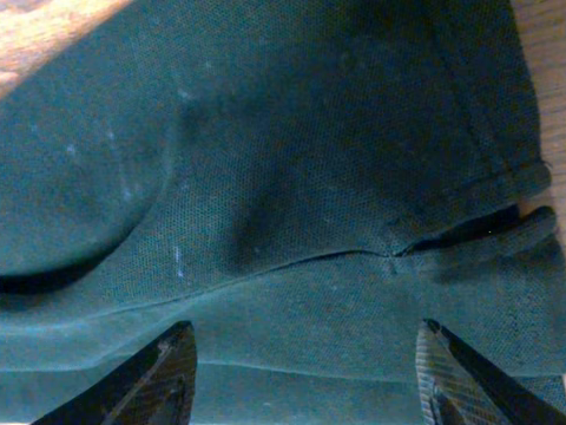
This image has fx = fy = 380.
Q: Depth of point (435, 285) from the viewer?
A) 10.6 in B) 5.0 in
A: B
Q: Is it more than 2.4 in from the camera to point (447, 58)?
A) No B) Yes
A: B
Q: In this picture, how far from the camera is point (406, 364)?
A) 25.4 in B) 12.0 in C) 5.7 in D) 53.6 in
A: C
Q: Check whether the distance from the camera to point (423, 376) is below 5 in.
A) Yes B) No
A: A
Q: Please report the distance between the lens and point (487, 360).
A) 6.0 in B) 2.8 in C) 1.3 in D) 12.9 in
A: B
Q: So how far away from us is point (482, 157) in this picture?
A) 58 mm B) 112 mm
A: B
